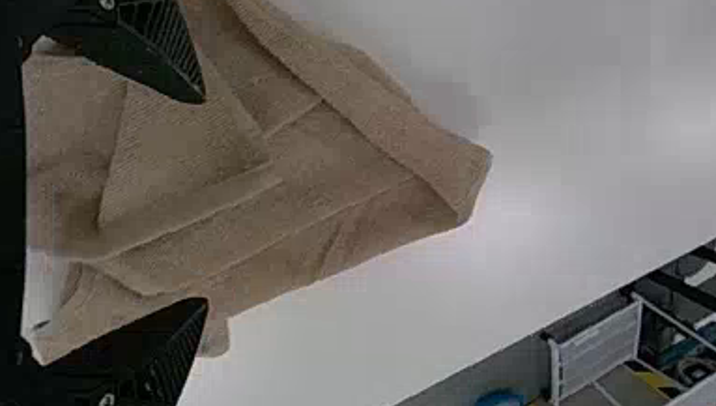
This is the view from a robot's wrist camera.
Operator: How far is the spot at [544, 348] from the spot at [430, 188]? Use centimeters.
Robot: about 192.0 centimetres
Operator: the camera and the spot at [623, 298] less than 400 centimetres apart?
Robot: yes
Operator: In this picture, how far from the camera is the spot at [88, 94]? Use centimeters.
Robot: about 23.9 centimetres
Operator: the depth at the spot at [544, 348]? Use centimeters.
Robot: about 193.7 centimetres
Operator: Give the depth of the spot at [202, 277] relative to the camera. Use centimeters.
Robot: about 30.5 centimetres
